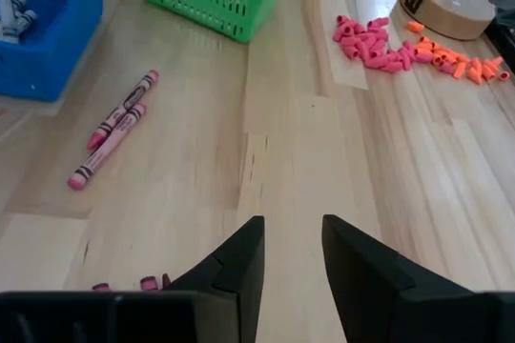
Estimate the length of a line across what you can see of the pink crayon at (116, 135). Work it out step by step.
Actual span ~ 8.1 cm
Endpoints: (71, 188), (143, 104)
Span in pixels = sqrt((143 - 71)**2 + (188 - 104)**2) = 111 px
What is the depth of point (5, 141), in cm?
20.5
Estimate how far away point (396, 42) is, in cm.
40.6
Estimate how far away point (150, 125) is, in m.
0.240
